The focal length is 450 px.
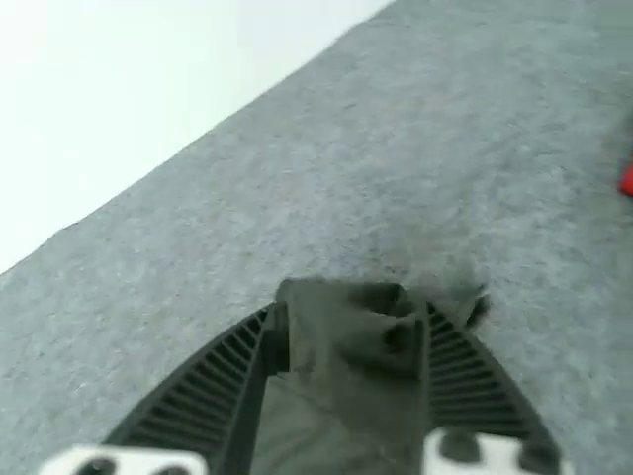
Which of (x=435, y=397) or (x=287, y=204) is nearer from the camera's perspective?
(x=435, y=397)

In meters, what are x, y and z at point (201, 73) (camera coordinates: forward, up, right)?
(0.472, 0.174, -0.120)

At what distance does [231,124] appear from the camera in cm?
51.8

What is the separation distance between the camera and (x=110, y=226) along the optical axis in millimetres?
491

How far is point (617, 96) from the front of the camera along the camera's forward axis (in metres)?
0.409

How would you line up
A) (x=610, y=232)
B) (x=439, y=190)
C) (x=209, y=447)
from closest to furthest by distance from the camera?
(x=209, y=447) → (x=610, y=232) → (x=439, y=190)

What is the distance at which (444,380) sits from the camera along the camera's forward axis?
9.5 cm

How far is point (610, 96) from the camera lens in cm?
41.1

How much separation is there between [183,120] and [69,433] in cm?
32.6

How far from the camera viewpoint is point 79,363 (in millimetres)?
421

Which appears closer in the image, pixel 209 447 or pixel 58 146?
pixel 209 447

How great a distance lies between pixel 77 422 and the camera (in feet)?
1.291

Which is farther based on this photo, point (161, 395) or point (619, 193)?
point (619, 193)

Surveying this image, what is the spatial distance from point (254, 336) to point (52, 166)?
0.425m

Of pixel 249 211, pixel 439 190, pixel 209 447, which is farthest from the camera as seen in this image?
pixel 249 211

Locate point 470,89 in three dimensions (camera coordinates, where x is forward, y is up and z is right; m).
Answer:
(0.455, 0.151, 0.157)

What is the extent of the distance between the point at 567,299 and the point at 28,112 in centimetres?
48.1

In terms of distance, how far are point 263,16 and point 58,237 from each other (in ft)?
1.079

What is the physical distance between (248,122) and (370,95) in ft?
0.462

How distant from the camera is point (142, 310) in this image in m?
0.431

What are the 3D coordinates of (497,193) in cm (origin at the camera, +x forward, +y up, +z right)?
(39.5, 4.0, 16.0)

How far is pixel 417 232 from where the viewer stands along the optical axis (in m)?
0.398

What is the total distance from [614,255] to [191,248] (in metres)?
0.372
